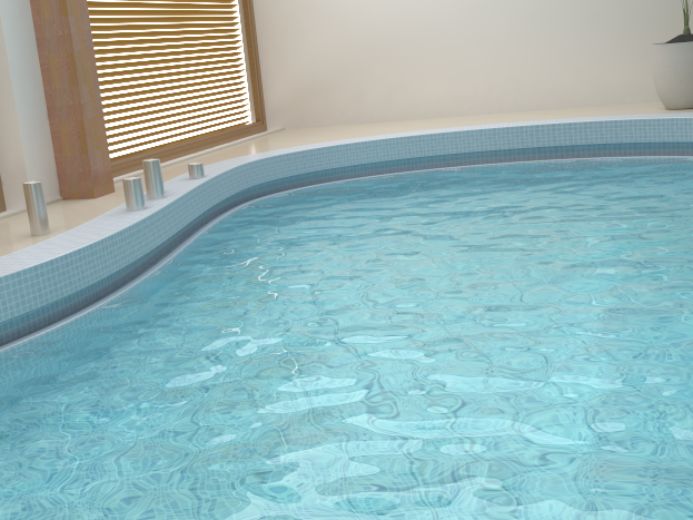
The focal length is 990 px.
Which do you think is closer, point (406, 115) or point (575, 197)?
point (575, 197)

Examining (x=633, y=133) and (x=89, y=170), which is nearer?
(x=89, y=170)

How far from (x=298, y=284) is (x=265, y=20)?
7.35 m

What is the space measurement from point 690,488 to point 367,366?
146 cm

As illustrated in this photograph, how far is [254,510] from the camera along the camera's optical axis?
267 cm

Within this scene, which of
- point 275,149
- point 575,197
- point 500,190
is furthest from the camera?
point 275,149

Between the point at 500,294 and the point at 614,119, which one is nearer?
the point at 500,294

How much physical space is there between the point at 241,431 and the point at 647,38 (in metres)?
8.79

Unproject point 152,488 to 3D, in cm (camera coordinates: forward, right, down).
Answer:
(286, -56, 67)

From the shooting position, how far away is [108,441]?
325 centimetres

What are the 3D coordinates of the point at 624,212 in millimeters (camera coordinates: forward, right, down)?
(6267, 1757, -302)

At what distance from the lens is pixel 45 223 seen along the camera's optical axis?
5933 millimetres

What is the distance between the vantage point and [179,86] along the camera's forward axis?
10450mm

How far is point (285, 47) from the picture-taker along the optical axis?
1186cm

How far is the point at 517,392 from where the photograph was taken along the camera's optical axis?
335cm

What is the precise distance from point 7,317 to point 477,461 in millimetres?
2541

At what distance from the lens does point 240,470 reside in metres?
2.93

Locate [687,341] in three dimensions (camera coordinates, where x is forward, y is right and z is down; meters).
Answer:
(3.71, 1.28, 0.30)

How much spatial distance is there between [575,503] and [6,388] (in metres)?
2.39

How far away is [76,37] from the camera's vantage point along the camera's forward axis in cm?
720

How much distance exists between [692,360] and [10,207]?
5.25 meters

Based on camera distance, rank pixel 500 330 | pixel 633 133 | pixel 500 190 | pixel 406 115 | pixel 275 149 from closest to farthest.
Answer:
pixel 500 330, pixel 500 190, pixel 633 133, pixel 275 149, pixel 406 115

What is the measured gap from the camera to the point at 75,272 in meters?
4.91
